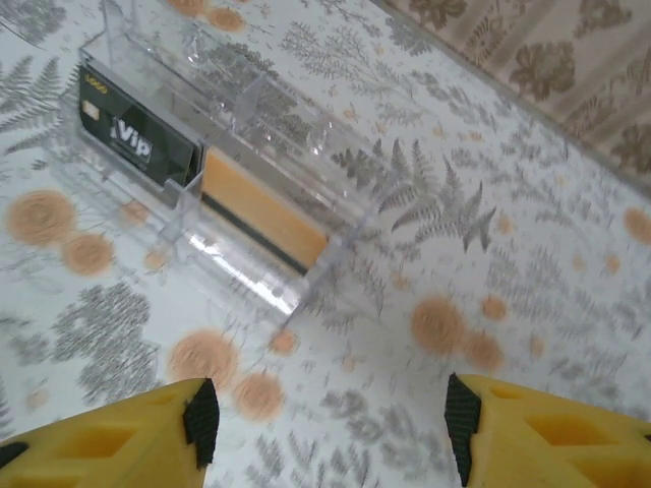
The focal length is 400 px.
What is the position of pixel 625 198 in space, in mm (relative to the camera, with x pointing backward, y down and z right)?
(-414, -47, 313)

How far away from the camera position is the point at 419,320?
1.000ft

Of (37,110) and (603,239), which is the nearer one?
(37,110)

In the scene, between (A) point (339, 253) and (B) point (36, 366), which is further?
(A) point (339, 253)

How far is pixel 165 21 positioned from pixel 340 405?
35.4cm

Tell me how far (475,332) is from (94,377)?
0.27 m

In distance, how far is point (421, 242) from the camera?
332mm

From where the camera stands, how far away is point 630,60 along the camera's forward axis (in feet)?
1.23

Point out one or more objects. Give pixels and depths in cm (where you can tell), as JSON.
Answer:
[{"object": "dark grey card", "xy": [132, 137], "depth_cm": 24.5}, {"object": "clear box", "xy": [254, 275]}, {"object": "orange-tan card", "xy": [264, 208], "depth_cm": 23.5}]

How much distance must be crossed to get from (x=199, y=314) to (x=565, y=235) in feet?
1.10

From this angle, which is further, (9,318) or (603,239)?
(603,239)

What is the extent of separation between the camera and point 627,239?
392 mm

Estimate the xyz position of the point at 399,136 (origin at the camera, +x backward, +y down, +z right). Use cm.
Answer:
(-36.8, -9.9, 6.6)

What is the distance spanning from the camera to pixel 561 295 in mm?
347

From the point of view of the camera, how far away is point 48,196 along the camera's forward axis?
271 mm

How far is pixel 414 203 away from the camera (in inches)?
13.55

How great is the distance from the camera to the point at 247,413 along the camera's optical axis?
9.90 inches

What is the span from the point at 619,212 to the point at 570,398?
210mm
